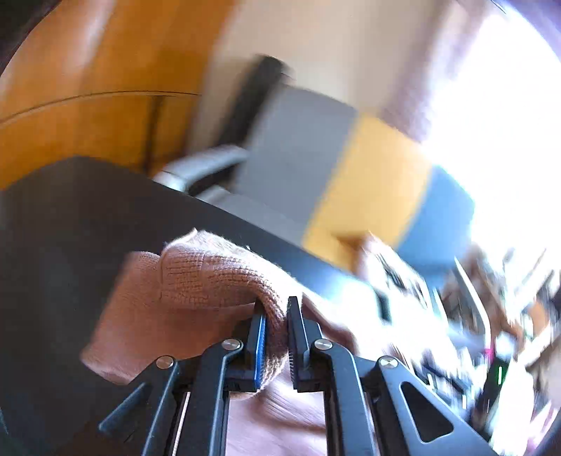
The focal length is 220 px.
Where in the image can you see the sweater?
(210,281)

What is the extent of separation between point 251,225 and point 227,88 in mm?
1066

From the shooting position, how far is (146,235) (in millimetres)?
302

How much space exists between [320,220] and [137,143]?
950 mm

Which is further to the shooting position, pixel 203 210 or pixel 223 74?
pixel 223 74

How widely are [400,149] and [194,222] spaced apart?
827mm

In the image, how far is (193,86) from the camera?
93.3 centimetres

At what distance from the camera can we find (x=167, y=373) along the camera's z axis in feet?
0.190

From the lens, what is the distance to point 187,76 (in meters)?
0.839

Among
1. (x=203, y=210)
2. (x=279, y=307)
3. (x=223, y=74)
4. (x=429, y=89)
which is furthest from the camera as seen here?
(x=223, y=74)

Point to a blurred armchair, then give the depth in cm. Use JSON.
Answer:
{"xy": [337, 175], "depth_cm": 83.0}

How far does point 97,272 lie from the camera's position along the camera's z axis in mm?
217

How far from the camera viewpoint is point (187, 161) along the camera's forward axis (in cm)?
58.4

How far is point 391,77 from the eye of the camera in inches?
29.25

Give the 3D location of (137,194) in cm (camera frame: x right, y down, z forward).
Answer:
(-28.9, -9.8, 37.2)

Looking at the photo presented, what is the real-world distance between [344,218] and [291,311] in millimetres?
837

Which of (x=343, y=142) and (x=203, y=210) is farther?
(x=343, y=142)

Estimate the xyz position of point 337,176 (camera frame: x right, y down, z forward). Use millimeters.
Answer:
(241, -266, 830)

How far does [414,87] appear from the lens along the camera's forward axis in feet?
2.162
